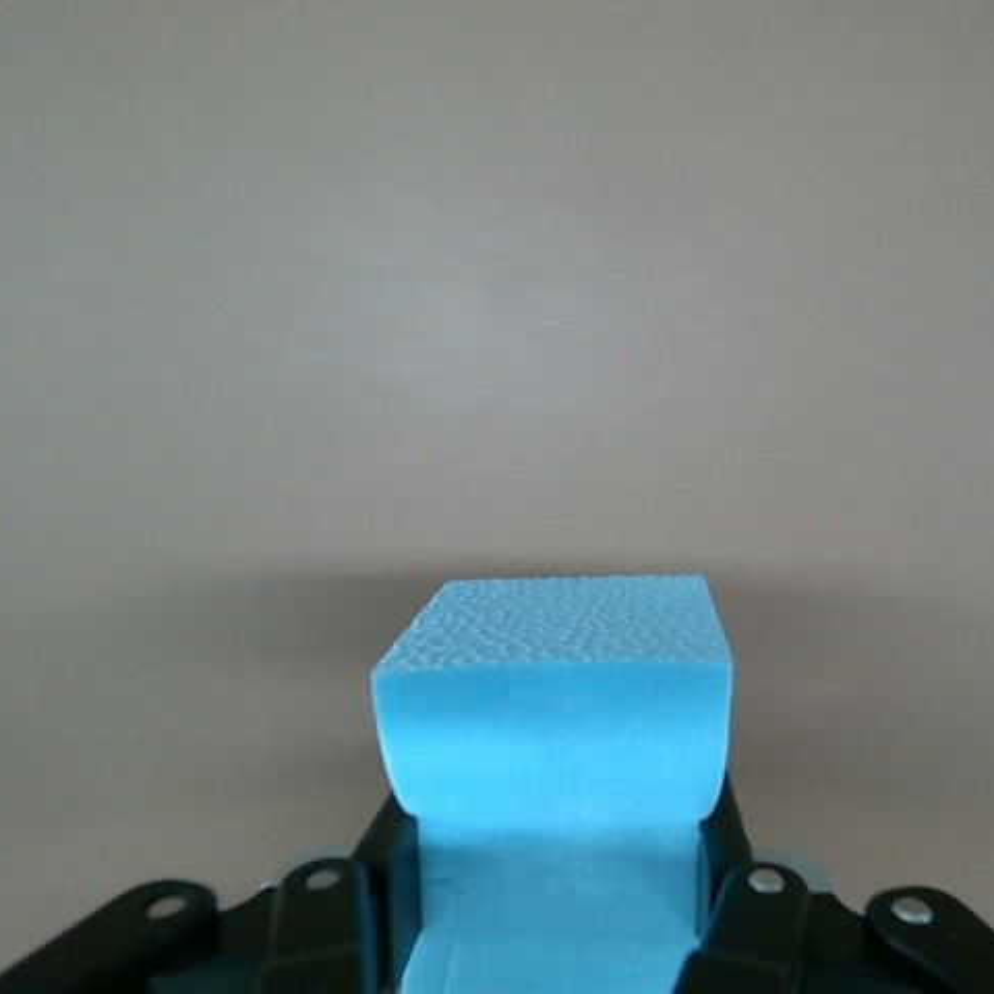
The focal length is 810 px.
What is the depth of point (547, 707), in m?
0.14
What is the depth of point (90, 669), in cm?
23.7
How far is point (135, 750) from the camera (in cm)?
24.0
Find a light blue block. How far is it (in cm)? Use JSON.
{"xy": [551, 713], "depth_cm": 13.8}
